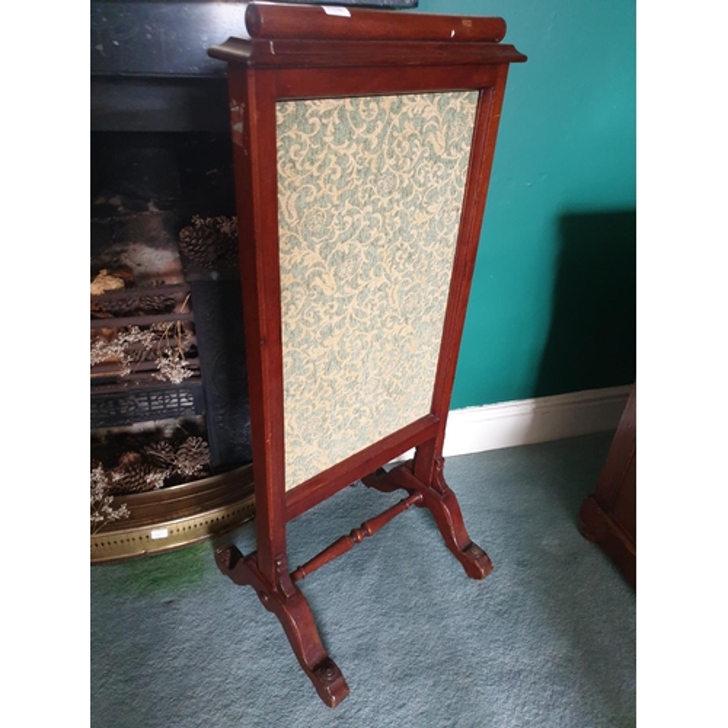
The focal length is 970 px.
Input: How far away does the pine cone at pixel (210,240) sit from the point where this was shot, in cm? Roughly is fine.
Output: about 161 cm
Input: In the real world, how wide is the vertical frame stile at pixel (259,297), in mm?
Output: about 40 mm
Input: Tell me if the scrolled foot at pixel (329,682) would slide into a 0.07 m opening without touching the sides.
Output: yep
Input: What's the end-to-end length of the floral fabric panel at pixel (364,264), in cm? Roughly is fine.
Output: about 53 cm
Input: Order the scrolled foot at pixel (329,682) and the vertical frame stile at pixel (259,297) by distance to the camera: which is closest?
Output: the vertical frame stile
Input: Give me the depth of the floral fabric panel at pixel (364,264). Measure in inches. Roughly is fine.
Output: about 54 in
